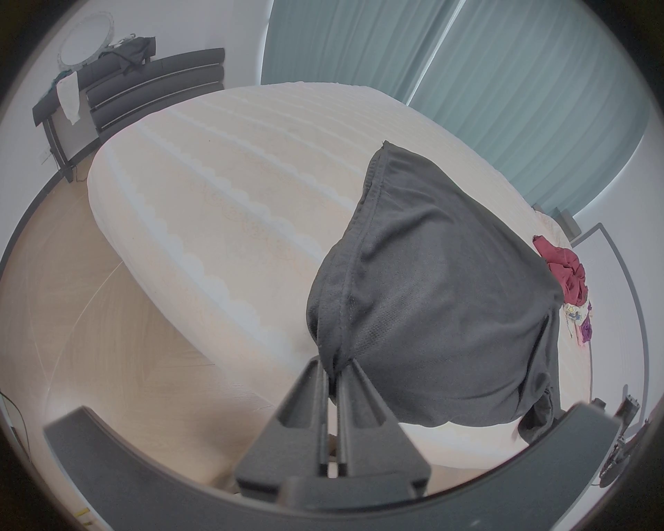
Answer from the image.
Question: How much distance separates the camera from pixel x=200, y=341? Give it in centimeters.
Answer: 9.6

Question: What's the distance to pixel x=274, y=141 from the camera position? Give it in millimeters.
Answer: 223

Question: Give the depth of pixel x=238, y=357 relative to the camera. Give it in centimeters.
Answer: 10.0

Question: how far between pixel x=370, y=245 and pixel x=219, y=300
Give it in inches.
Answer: 5.0

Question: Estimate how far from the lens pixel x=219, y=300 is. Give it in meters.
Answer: 0.112

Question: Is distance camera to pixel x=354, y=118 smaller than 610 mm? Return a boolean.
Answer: true

